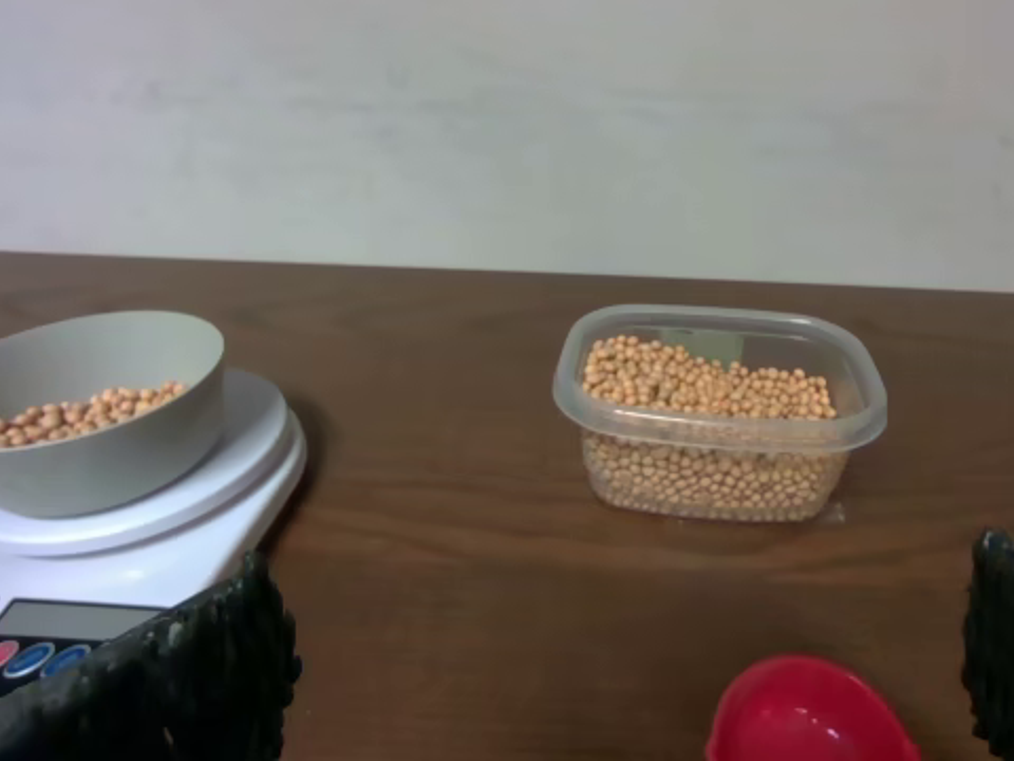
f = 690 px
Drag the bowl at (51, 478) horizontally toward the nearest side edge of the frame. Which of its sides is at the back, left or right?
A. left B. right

B

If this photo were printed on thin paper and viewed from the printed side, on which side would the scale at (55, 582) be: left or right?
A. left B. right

A

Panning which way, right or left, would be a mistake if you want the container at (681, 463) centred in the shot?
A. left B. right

A

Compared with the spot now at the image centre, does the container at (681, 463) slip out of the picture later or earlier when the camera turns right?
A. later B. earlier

A

